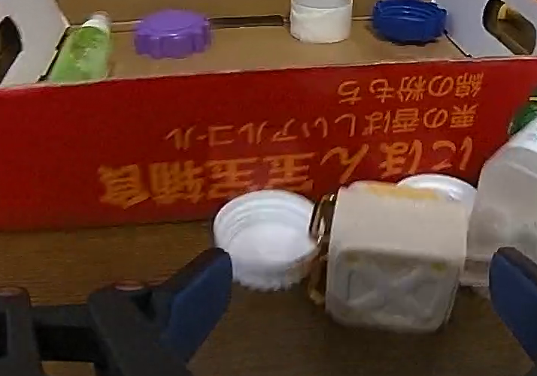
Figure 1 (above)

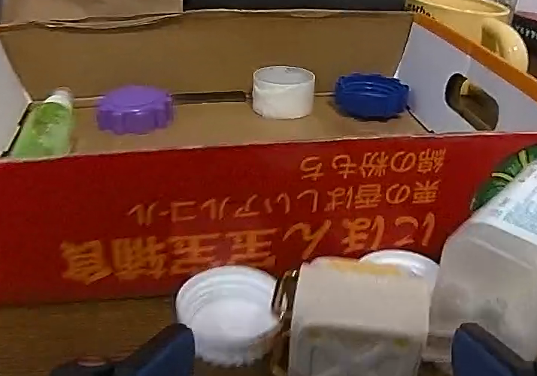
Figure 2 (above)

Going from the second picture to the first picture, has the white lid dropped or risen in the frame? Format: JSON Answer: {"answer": "risen"}
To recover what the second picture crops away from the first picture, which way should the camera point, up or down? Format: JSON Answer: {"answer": "down"}
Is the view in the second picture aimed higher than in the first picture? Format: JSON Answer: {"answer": "yes"}
